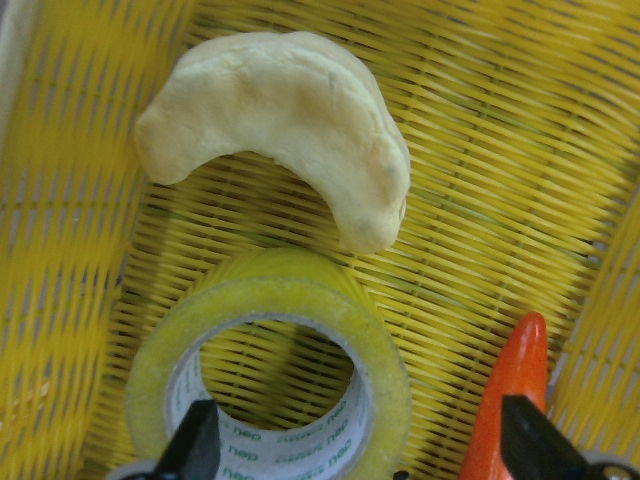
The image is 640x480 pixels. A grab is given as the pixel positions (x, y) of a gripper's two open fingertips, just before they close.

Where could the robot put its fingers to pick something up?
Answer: [[267, 191], [325, 15]]

